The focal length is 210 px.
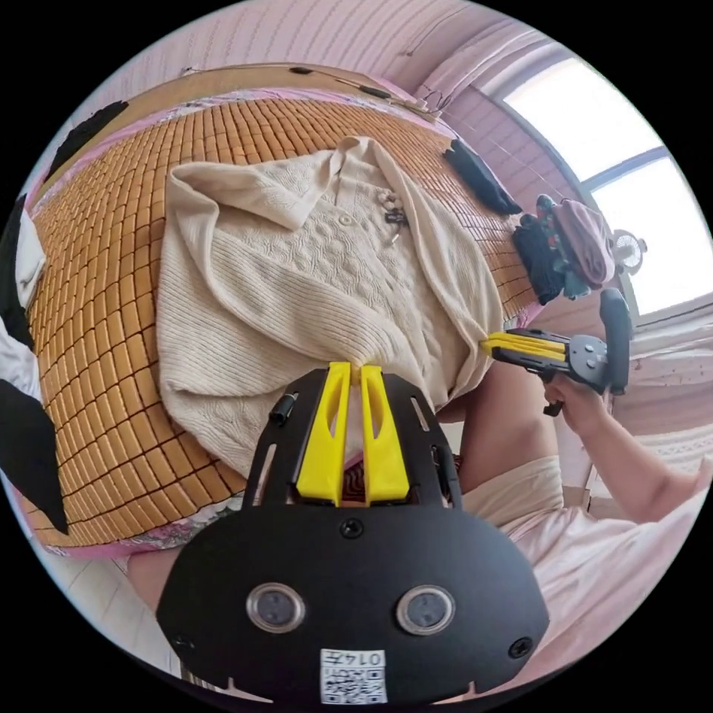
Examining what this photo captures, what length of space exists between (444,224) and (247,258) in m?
0.331

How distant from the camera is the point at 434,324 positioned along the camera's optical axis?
0.287m

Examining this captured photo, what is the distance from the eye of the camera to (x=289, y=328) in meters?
0.194

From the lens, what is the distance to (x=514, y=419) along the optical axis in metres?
0.316

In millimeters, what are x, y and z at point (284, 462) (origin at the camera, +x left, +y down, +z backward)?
(25, 37, -66)

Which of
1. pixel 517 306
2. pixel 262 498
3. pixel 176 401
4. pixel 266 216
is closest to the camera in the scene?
pixel 262 498

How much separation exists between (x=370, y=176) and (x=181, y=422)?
0.467 meters

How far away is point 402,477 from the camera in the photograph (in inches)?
2.49

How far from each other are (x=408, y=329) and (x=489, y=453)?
0.863 feet

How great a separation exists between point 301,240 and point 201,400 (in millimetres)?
213

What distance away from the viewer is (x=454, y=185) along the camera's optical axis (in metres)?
0.452

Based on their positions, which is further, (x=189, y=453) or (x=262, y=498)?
(x=189, y=453)

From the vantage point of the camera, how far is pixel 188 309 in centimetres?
17.1

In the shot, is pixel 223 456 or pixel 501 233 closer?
pixel 223 456

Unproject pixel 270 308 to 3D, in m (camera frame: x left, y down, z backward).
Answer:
(0.083, -0.046, -0.192)

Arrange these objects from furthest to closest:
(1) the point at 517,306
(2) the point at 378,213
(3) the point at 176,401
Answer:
(1) the point at 517,306
(2) the point at 378,213
(3) the point at 176,401

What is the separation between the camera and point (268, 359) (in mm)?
194

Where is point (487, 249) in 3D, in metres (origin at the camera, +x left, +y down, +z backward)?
(-0.326, -0.270, -0.432)

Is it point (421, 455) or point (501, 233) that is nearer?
point (421, 455)

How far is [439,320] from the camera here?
0.292 meters

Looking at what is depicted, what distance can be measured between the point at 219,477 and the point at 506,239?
0.844m

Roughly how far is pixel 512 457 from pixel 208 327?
46.4cm

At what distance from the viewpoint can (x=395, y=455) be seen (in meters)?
0.071
